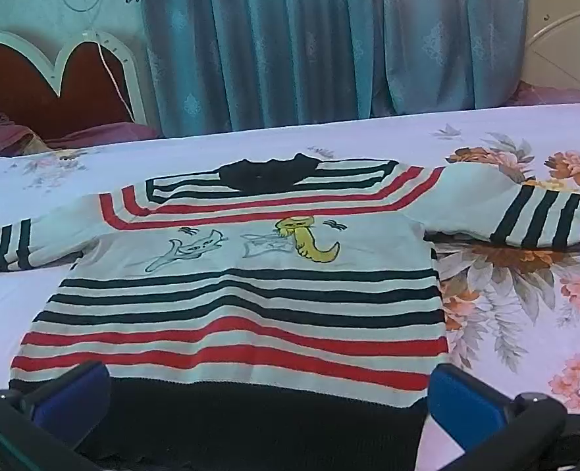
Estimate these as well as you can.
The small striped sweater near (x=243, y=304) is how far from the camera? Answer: 45.7 cm
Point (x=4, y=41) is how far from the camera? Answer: 183.0 cm
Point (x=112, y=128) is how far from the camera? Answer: 196.4 cm
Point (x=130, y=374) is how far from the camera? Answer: 40.4 cm
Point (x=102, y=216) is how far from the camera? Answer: 68.5 cm
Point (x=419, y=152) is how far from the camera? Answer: 76.6 cm
